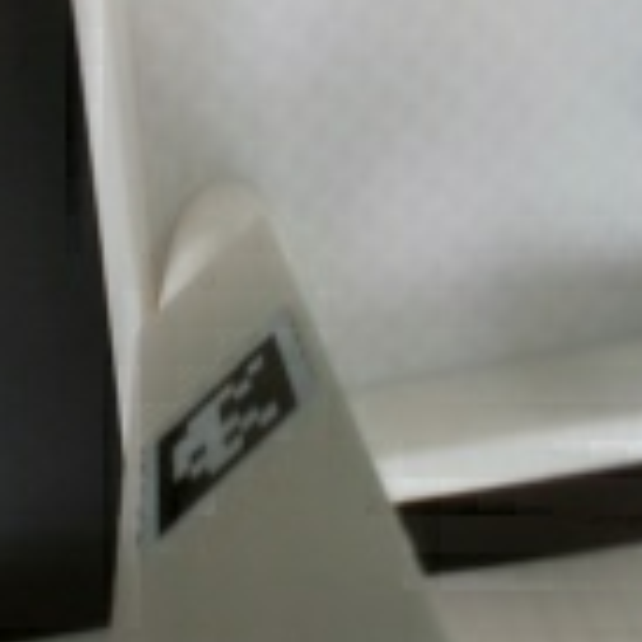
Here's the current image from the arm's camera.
Given the point at 335,625 and the point at 156,114, the farther one from the lens is the point at 156,114.
Of the two, the point at 138,395 and the point at 419,442, the farther is the point at 419,442.
The Euclidean distance from the point at 292,349 to the point at 156,114 measures 8.5 cm.
Of the two, the point at 330,199 and the point at 292,349, the farther is the point at 330,199.
From the viewpoint of this photo, the point at 321,274 is 19.3 cm away.
The real-world distance between the point at 419,442 and the point at 321,274 is approximately 3.5 cm.
